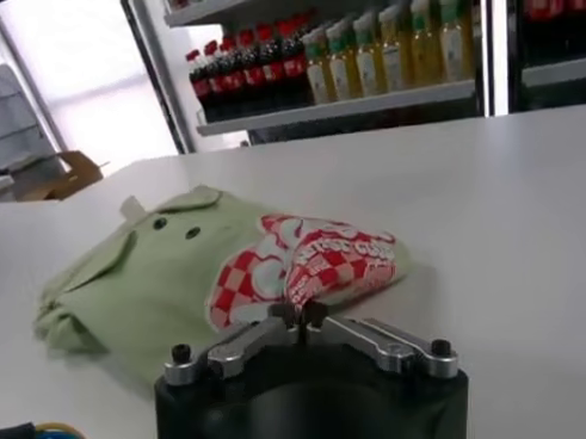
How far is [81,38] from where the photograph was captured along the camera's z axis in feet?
7.476

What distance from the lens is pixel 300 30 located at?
3.757 feet

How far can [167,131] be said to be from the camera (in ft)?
7.703

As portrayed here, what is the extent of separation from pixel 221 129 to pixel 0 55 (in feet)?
7.522

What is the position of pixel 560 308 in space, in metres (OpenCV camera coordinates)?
(0.146, 0.049, 0.216)

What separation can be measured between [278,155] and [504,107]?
1.870ft

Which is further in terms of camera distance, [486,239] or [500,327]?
[486,239]

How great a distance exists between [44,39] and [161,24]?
0.954 m

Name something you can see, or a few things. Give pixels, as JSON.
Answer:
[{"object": "shirt", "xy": [178, 269]}]

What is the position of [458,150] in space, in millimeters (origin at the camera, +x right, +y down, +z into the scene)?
(183, -76, 440)

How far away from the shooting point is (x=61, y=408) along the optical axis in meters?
0.250

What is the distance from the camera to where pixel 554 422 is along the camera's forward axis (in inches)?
6.66

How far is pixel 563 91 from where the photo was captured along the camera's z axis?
103.3cm

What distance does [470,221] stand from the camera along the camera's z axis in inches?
12.39

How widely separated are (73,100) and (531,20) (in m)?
2.619

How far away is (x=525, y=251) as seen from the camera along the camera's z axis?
0.266m

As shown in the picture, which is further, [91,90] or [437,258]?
[91,90]

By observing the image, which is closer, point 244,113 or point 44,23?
point 244,113
